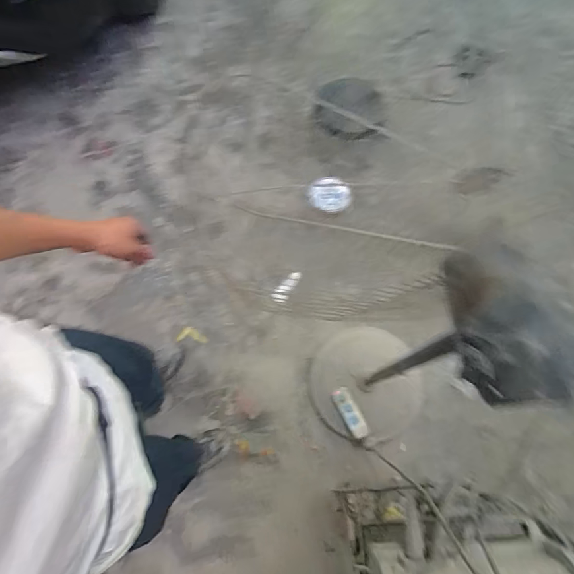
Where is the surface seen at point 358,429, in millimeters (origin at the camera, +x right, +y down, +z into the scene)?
(246, 488, 1324)

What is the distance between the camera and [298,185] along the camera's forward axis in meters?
1.715

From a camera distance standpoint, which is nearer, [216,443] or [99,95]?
[216,443]

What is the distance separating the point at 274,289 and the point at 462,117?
1189 millimetres

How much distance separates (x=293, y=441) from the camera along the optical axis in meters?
1.377

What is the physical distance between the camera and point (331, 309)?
1.515 meters

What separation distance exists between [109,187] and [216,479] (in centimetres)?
129.0

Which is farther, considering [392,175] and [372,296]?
[392,175]

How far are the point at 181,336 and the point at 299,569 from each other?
892 millimetres

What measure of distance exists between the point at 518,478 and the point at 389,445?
1.457 ft

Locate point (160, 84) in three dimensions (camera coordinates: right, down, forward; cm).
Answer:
(-61.4, -98.6, 187.4)

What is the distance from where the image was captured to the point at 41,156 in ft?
5.745

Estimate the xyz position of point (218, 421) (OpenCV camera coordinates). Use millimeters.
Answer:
(-249, 488, 1396)

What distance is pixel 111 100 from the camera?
1776 mm

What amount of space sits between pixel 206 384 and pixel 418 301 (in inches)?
33.47

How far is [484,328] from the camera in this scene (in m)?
0.421

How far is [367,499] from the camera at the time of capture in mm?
1242

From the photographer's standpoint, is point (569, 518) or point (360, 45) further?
point (360, 45)

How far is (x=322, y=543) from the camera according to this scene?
1.270m

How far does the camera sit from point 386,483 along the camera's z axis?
127.3cm

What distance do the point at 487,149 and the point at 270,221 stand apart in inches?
38.29
